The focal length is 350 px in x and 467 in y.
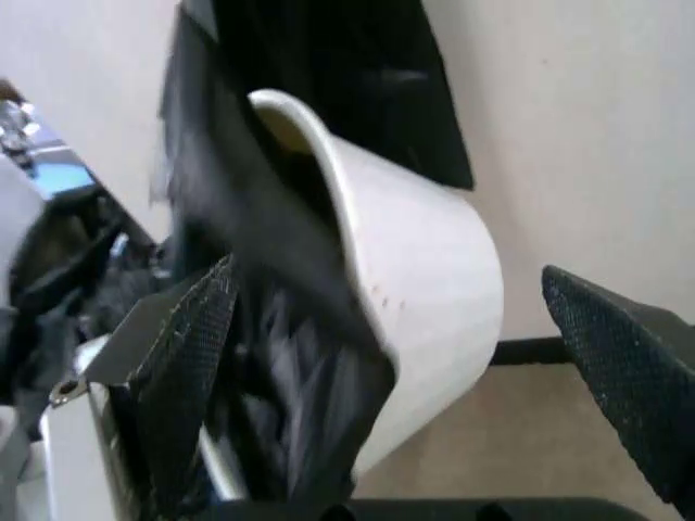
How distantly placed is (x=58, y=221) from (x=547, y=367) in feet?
4.362

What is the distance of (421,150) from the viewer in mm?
399

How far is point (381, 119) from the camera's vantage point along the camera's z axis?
40.4 cm

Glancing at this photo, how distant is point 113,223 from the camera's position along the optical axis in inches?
39.73

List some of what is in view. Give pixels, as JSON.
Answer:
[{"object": "trash bin", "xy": [424, 293]}, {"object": "garbage bag", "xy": [282, 413]}]

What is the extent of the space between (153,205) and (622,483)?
877mm

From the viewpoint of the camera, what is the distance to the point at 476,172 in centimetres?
46.0

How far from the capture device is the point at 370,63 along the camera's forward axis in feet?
1.200

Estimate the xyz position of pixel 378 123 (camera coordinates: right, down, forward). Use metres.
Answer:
(0.042, -0.123, 0.409)

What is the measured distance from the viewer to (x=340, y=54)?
38.0 centimetres

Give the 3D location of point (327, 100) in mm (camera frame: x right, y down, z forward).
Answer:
(-18, -147, 420)

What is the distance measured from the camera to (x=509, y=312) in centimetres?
60.4

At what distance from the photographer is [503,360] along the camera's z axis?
0.681 metres
